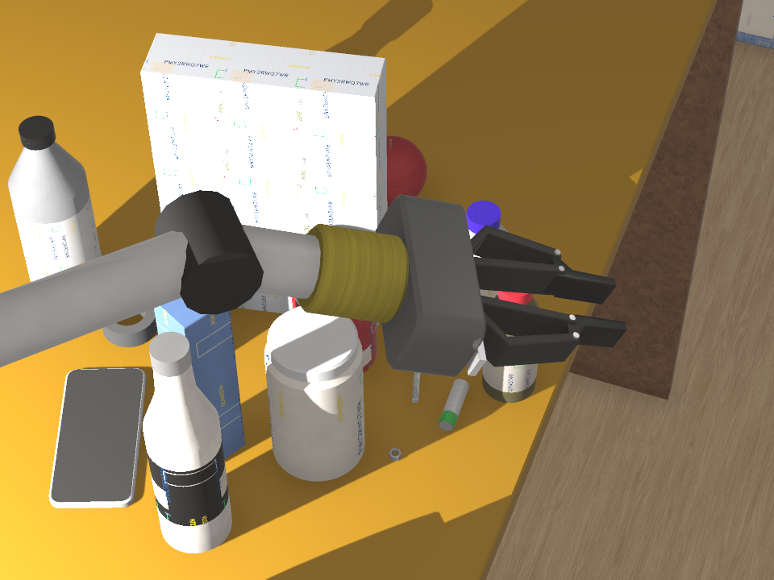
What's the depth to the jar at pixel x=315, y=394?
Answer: 1.39m
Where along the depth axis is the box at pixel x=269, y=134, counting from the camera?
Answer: 1.44m
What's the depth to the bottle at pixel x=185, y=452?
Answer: 1.33m
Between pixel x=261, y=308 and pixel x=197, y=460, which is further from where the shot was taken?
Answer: Pixel x=261, y=308
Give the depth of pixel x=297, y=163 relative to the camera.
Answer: 1.46m
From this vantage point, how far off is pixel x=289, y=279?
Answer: 1.13m
